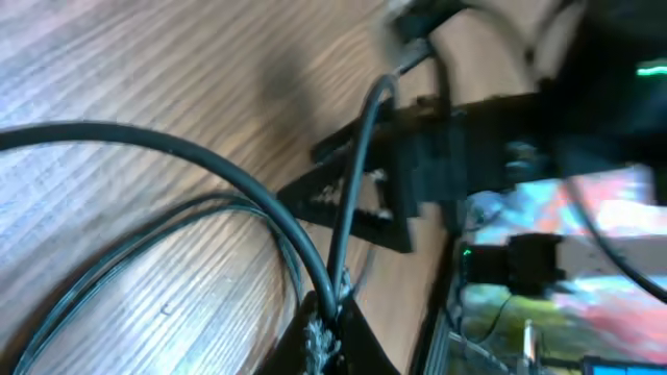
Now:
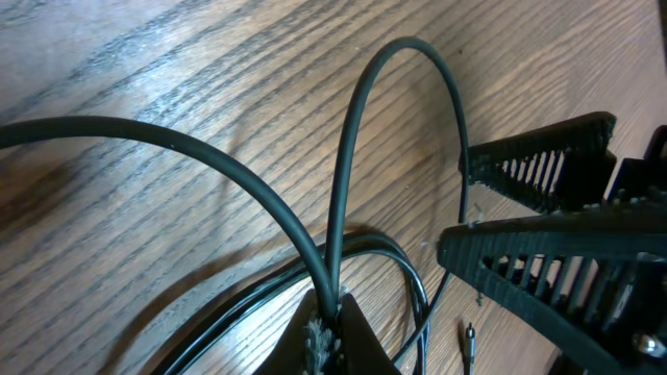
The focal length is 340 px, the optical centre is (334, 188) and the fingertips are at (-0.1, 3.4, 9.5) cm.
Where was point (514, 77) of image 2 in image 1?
[328, 56]
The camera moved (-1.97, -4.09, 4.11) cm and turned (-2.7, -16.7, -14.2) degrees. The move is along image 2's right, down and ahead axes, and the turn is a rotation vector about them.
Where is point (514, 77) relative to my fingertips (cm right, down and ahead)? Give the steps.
In image 1: (328, 56)
Lens distortion: small
With the camera's turn undone = (328, 56) rotated by (2.7, 16.7, 14.2) degrees = (467, 45)
Parallax in x = 467 - 514 = -47 px
Pixels from centre = 467 - 334 = 133 px
Depth = (focal length · move right - pixels from centre · move ahead) / parallax = (340 · (-1.97) - 133 · 4.11) / (-47) = (-669.8 - 546.63) / (-47) = -1216.43 / (-47) = 25.9 cm
Right of the camera ≈ 13.8 cm
Down from the camera ≈ -8.6 cm
From the fingertips = (right, down, depth) - fingertips = (13.8, -8.6, 25.9) - (-0.1, 3.4, 9.5) = (13.9, -12.0, 16.4) cm
Between the fingers? no
